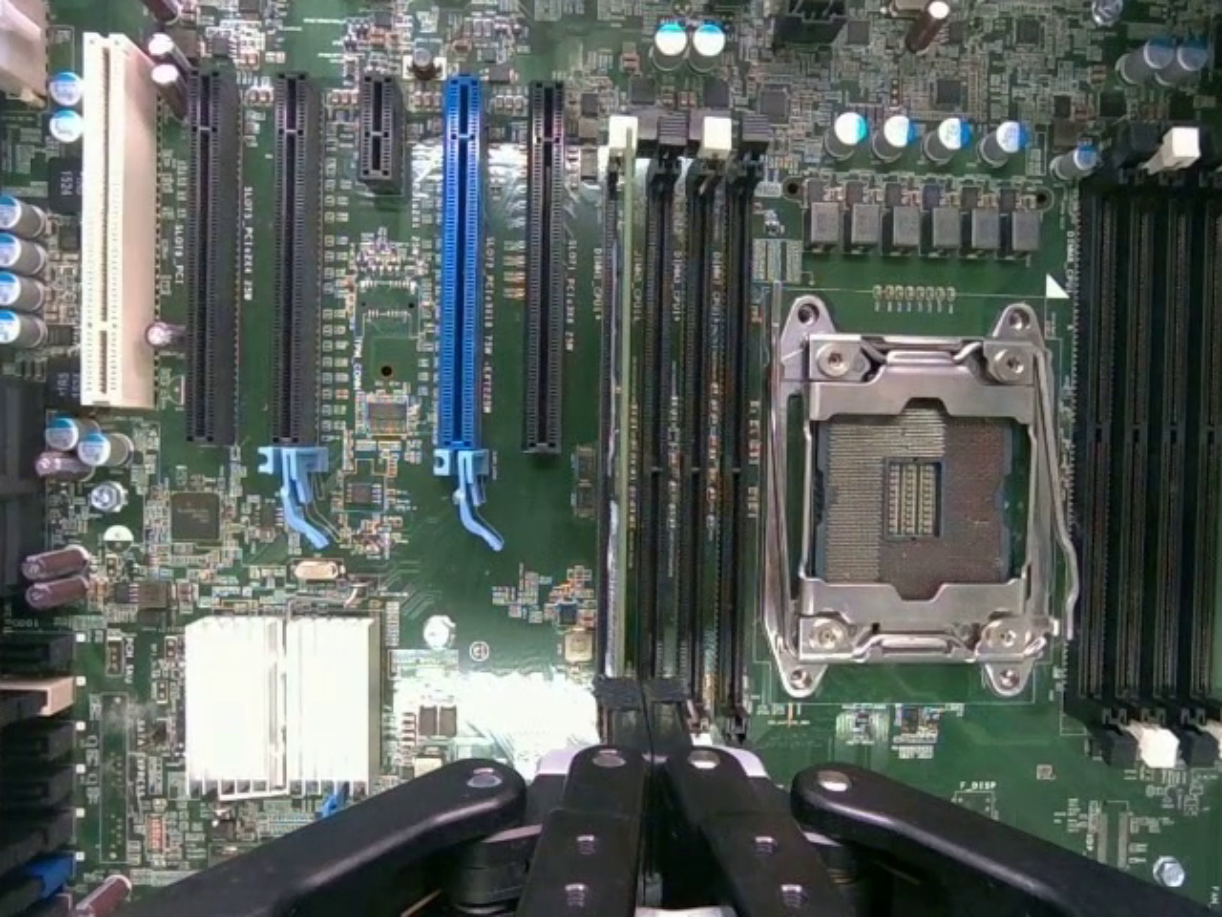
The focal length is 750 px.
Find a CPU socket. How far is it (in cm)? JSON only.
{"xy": [913, 499], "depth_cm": 19.3}
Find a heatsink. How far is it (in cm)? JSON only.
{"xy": [281, 702], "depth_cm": 18.0}
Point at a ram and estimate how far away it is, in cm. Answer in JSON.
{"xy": [615, 421], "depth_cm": 18.8}
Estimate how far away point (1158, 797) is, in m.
0.201
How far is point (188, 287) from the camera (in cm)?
18.6
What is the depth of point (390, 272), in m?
0.189
